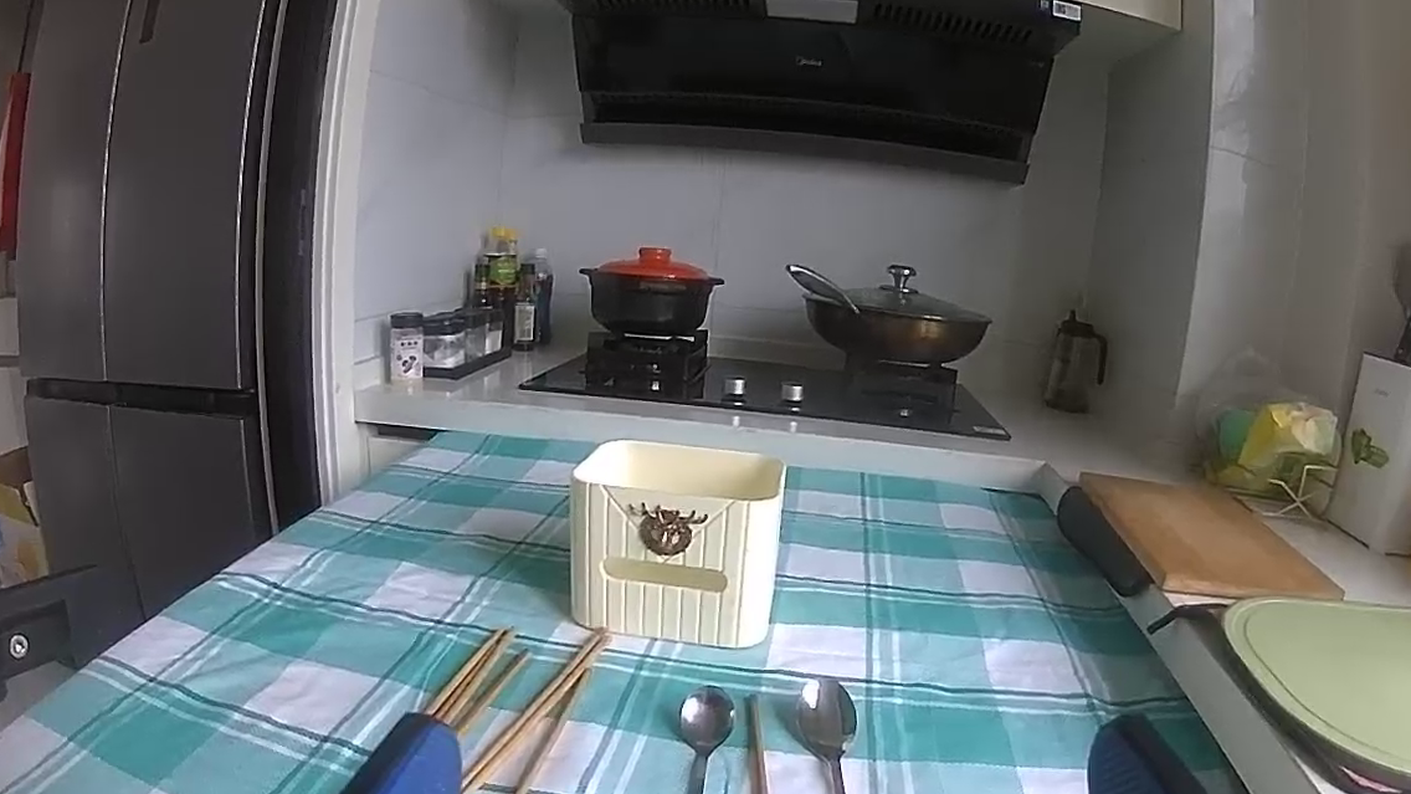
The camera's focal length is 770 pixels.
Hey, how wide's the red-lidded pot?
approximately 8.2 in
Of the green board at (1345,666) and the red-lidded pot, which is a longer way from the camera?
the red-lidded pot
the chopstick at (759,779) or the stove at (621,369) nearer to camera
the chopstick
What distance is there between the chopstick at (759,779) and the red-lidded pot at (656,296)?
approximately 37.3 in
